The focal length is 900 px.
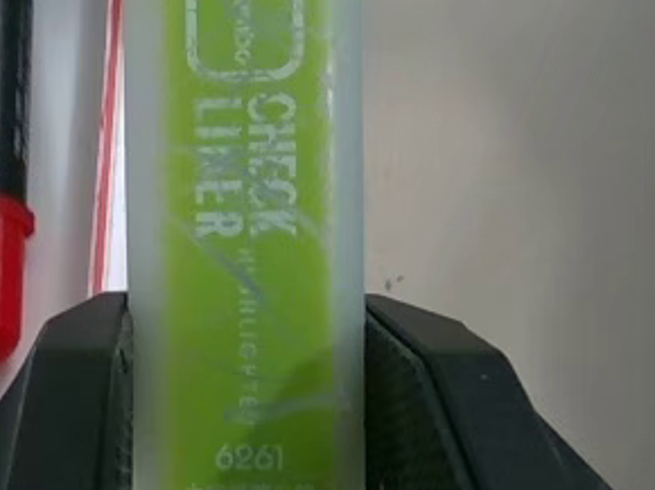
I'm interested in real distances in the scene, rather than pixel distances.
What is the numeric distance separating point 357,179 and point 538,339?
10.4cm

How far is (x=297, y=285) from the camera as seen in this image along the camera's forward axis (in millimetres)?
87

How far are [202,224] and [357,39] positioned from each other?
0.02 m

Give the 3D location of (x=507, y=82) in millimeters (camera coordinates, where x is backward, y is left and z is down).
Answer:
(-210, -40, -37)

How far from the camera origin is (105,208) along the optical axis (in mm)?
184

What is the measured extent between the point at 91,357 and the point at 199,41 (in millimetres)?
32

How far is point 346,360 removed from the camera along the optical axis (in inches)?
3.49

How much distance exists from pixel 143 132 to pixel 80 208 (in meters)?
0.10

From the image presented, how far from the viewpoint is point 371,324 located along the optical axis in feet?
0.29

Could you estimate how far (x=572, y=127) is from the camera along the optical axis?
0.21m

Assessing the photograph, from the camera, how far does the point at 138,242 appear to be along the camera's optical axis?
0.09 m

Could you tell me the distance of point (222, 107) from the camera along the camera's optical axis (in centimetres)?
8.6

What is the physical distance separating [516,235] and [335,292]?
11.2 centimetres

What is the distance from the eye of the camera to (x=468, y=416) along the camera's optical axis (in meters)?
0.07

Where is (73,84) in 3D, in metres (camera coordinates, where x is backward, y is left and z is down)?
(-0.197, 0.058, -0.037)

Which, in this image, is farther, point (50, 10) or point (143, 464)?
point (50, 10)

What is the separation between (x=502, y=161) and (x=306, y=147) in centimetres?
12.1

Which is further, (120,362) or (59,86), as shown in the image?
(59,86)

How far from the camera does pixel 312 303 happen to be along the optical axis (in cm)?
8.7

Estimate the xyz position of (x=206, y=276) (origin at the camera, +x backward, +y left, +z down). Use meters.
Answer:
(-0.087, 0.012, 0.003)

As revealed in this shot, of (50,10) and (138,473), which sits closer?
(138,473)
